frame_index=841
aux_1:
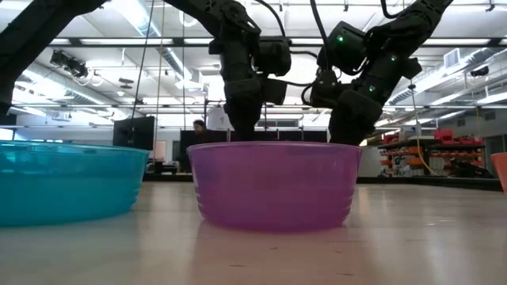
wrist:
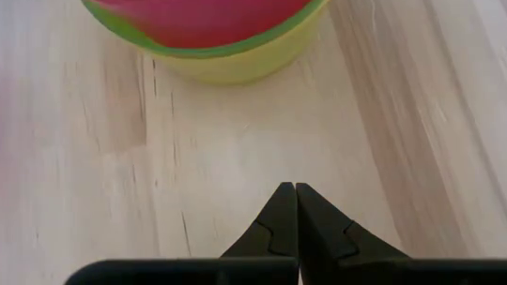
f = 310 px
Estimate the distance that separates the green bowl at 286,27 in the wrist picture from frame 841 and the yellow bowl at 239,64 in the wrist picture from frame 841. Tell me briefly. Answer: Estimated: 1.0 inches.
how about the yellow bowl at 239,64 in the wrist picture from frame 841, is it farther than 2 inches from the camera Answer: yes
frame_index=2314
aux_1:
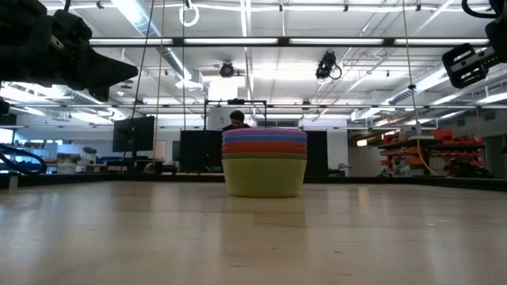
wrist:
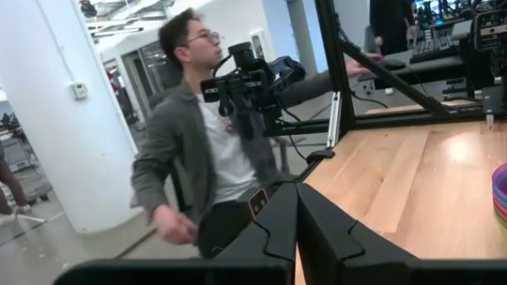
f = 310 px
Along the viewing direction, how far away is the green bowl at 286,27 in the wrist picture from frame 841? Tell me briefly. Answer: It's 4.7 inches away.
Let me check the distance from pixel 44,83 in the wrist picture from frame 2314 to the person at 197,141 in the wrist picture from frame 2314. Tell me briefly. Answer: Roughly 80.9 inches.
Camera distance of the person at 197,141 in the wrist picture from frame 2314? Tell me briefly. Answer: Roughly 34.1 inches from the viewpoint.
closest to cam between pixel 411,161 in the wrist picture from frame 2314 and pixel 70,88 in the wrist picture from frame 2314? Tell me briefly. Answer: Pixel 411,161 in the wrist picture from frame 2314, I think.
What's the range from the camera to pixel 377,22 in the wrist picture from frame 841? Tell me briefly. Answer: It's about 6.4 inches away.
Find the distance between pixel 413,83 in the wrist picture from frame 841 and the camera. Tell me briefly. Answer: Around 5.9 inches.
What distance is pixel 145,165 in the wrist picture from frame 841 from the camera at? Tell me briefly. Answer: 6.3 inches, roughly.
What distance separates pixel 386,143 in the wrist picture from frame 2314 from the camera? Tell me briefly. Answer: It's 25.7 inches away.
